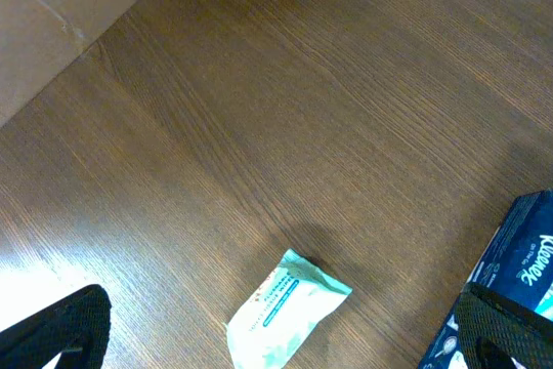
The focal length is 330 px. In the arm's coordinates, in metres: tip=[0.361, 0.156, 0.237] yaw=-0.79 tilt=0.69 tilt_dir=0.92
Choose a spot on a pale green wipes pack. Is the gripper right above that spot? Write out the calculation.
Pale green wipes pack: pixel (298, 295)
Where the gripper would land: (319, 275)
Gap right in the picture ≈ -0.018 m
Gap up in the picture ≈ -0.017 m
Picture right, in the arm's axes = (cos(yaw), sin(yaw)) = (cos(-0.79), sin(-0.79)) = (0.704, -0.710)
Picture up, in the arm's axes = (-sin(yaw), cos(yaw)) = (0.710, 0.704)
Move = gap right · picture right + gap up · picture up = -0.018 · (0.704, -0.710) + (-0.017) · (0.710, 0.704) = (-0.025, 0.001) m
Target = tip + move = (0.361, 0.156) + (-0.025, 0.001) = (0.336, 0.157) m
Distance to move = √((-0.025)² + 0.001²) = 0.025 m
Lined up (within 0.02 m)? 0.025 ≥ 0.02, so no
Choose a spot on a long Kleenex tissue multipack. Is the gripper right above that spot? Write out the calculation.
Long Kleenex tissue multipack: pixel (548, 264)
Where the gripper would land: (319, 275)
Gap right in the picture ≈ 0.180 m
Gap up in the picture ≈ 0.011 m
Picture right, in the arm's axes = (cos(yaw), sin(yaw)) = (cos(-0.79), sin(-0.79)) = (0.704, -0.710)
Picture up, in the arm's axes = (-sin(yaw), cos(yaw)) = (0.710, 0.704)
Move = gap right · picture right + gap up · picture up = 0.180 · (0.704, -0.710) + 0.011 · (0.710, 0.704) = (0.135, -0.120) m
Target = tip + move = (0.361, 0.156) + (0.135, -0.120) = (0.496, 0.036) m
Distance to move = √(0.135² + (-0.120)²) = 0.181 m
Lined up (within 0.02 m)? 0.181 ≥ 0.02, so no
